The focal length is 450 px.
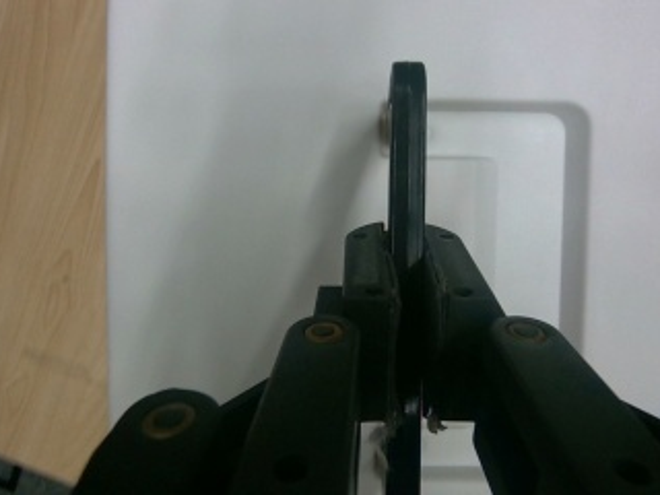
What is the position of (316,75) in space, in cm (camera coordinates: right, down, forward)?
(-0.5, -6.7, 17.3)

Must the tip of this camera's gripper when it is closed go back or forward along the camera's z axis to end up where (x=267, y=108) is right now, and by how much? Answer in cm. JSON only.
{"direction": "forward", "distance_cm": 6.2}

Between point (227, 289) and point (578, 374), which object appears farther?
point (227, 289)

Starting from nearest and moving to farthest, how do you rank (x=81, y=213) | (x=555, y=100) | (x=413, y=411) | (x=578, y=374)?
(x=578, y=374) < (x=413, y=411) < (x=555, y=100) < (x=81, y=213)

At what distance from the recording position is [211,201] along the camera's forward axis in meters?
0.18

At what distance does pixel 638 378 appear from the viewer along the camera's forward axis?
0.18 meters

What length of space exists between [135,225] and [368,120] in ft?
0.33

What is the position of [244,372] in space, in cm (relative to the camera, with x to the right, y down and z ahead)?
(-3.4, 5.1, 18.4)

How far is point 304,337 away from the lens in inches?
2.88

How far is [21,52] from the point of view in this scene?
35.8 centimetres

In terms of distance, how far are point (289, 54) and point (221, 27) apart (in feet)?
0.09

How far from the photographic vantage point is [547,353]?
6.6cm

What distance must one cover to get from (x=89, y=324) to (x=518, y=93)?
0.33 m

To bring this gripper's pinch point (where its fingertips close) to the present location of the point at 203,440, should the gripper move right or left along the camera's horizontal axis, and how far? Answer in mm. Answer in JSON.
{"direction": "left", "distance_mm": 32}

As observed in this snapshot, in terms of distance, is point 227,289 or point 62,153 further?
point 62,153

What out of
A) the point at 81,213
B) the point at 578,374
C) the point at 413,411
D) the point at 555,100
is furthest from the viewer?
the point at 81,213

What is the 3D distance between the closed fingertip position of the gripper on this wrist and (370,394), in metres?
0.04

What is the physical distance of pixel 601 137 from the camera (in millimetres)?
177

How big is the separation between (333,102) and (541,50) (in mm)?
86

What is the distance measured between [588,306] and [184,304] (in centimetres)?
16.8

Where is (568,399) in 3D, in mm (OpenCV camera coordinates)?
(31, 20, 56)

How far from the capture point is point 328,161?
17.6 centimetres

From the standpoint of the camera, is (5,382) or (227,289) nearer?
(227,289)

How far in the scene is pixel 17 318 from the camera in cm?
35.3

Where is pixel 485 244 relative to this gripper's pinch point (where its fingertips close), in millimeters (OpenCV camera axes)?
(49, -9, 71)

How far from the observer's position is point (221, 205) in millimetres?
177

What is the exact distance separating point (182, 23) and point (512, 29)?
12.8cm
